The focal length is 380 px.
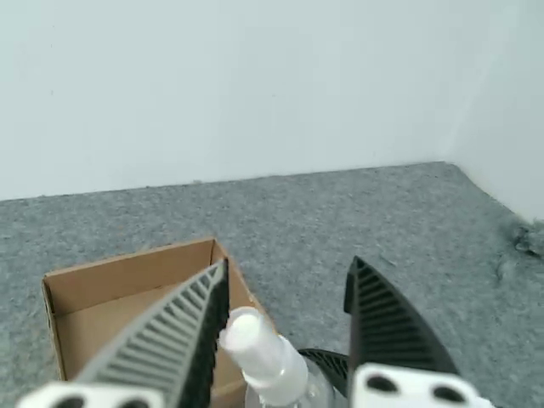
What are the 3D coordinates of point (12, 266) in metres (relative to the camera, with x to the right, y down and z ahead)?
(-0.268, 0.058, 0.396)

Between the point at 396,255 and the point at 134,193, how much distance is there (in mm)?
367

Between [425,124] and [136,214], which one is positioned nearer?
[136,214]

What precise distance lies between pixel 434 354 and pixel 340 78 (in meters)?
0.531

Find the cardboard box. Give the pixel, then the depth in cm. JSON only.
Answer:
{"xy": [128, 272], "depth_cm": 37.4}

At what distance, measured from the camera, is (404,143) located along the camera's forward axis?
0.709 m

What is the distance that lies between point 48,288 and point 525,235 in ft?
2.103

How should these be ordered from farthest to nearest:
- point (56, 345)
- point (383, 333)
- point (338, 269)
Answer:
point (338, 269), point (56, 345), point (383, 333)

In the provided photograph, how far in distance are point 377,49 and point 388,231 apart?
26.3 centimetres

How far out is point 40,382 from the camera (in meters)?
0.307

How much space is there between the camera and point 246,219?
51.7 centimetres

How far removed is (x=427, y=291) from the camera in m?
0.480

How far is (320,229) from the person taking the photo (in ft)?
1.740

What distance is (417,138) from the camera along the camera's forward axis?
71.3 centimetres

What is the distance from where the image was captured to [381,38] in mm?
547

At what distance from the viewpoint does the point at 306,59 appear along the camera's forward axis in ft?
1.712

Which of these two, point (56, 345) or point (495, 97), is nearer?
point (56, 345)

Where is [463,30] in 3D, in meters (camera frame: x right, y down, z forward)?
(0.297, -0.279, 0.597)
